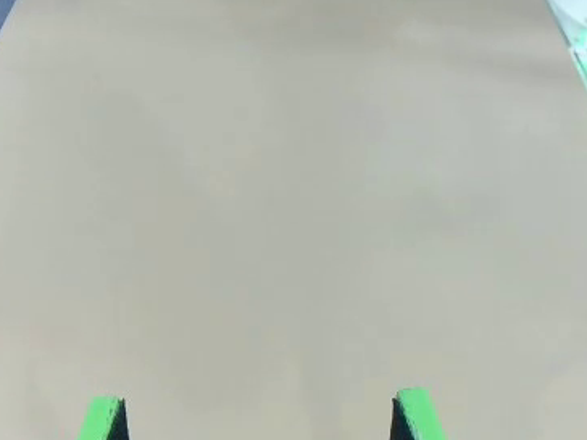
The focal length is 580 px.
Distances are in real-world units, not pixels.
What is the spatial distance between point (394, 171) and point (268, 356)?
0.181 meters

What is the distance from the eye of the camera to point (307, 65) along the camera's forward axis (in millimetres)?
518

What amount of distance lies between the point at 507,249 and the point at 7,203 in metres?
0.388

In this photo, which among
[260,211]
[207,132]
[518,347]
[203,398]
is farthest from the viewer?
[207,132]

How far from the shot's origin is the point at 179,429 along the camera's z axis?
337mm

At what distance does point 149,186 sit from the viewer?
43.6cm

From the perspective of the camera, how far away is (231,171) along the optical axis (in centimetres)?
44.8

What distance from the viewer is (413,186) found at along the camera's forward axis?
450 mm

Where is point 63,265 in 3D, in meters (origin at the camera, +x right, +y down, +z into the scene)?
(-0.164, 0.031, 0.395)

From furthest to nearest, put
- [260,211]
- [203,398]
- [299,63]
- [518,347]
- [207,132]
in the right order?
[299,63], [207,132], [260,211], [518,347], [203,398]

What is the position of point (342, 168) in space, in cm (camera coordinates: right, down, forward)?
(3.9, -4.0, 45.5)

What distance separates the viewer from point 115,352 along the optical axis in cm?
36.2

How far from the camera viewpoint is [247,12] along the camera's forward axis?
1.836 feet

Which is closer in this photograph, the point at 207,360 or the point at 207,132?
the point at 207,360

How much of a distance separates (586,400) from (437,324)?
122 mm

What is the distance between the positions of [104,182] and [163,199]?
51 mm

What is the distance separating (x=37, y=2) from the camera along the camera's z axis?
1.863 ft

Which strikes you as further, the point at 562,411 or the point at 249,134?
the point at 249,134

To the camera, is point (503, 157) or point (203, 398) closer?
point (203, 398)

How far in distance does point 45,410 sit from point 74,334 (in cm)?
5.6

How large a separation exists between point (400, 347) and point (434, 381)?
3.2cm

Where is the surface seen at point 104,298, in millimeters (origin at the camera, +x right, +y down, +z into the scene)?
(-129, 53, 383)

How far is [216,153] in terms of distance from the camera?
1.497 ft
